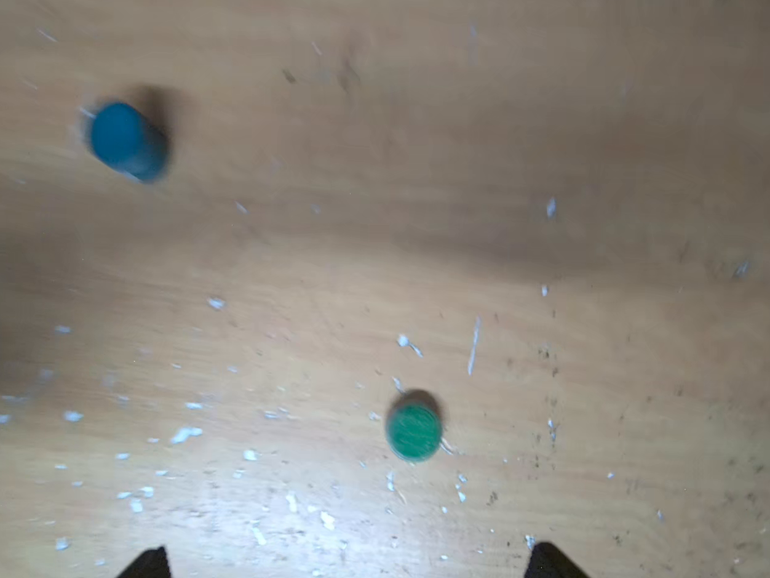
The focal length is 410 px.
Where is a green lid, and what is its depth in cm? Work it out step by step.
Position in the image: (414, 427)
Edge pixels: (387, 432), (441, 432)
Size in pixels = 441 − 387 = 54 px
Real size ≈ 3.1 cm
Distance = focal length × real size ÷ size in pixels = 410 × 3.1 ÷ 54 = 23.5 cm
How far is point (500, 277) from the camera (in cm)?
24.3
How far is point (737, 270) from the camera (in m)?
0.233
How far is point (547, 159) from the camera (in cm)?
23.9
